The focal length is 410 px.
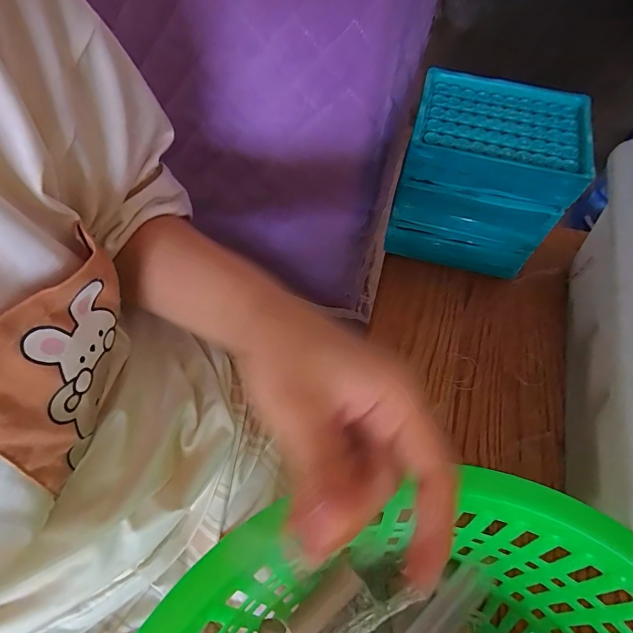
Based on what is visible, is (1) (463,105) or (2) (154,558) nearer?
(2) (154,558)

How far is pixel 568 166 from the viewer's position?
0.293 m

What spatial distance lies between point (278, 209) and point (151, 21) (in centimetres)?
17.4

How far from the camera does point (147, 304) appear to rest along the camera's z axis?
273 millimetres

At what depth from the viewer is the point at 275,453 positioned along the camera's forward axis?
341 mm

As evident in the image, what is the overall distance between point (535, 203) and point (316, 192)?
0.587 feet

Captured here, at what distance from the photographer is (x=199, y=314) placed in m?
0.229

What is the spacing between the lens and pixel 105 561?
0.260 m

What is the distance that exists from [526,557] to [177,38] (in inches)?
16.79

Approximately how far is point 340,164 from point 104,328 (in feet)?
0.770

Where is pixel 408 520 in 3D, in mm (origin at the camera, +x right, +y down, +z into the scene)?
(54, 120, 243)

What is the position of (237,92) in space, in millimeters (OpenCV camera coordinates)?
(-64, -182, 336)

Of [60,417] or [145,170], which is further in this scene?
[145,170]

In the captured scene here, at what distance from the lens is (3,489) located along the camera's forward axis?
20.2cm

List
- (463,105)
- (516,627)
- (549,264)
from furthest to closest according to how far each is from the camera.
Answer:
(549,264) → (463,105) → (516,627)

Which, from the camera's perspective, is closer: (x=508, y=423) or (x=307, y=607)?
(x=307, y=607)

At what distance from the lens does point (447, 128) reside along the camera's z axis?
317 millimetres

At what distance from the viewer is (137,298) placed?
0.275 m

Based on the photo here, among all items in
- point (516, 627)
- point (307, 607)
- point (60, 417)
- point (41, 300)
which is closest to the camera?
point (41, 300)

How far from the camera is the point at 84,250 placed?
8.47 inches

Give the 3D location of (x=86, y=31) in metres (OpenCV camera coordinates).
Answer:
(-0.102, -0.126, 0.183)

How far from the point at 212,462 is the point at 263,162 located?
0.256 m

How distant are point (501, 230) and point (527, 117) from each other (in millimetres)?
87
